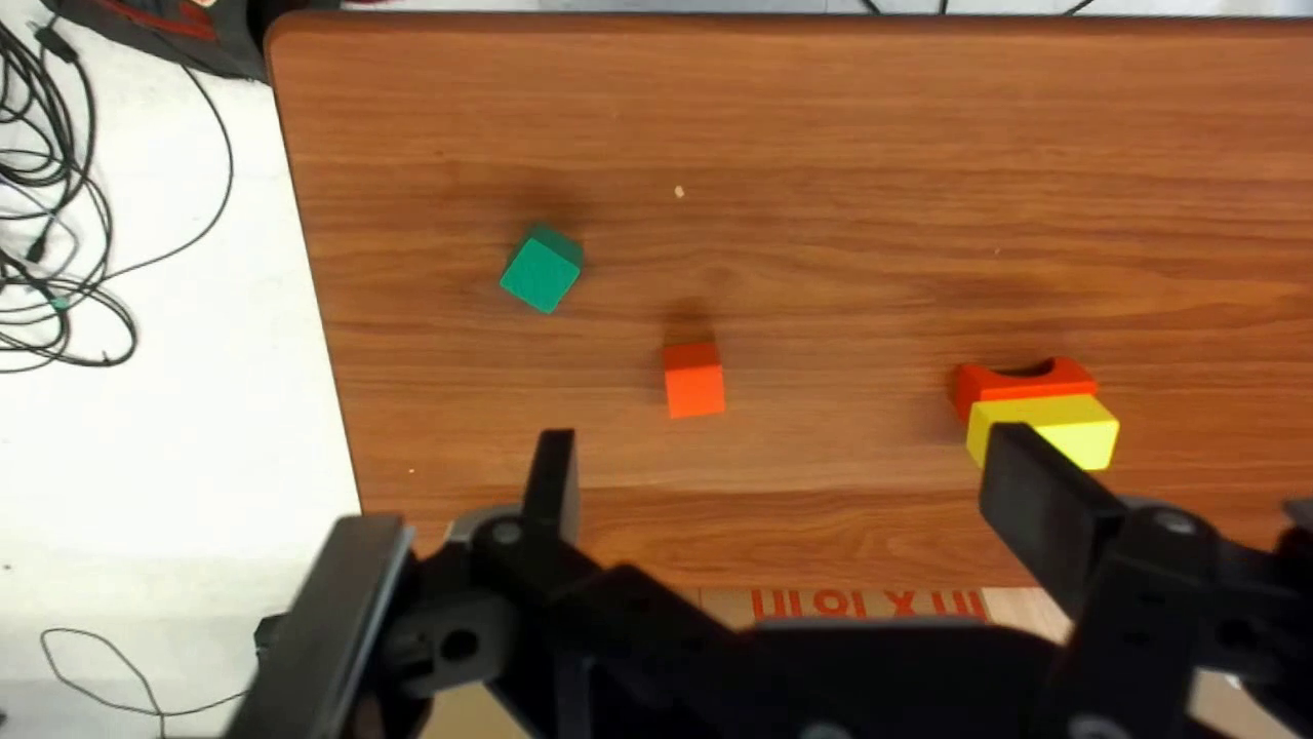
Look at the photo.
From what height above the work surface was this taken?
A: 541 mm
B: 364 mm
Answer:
B
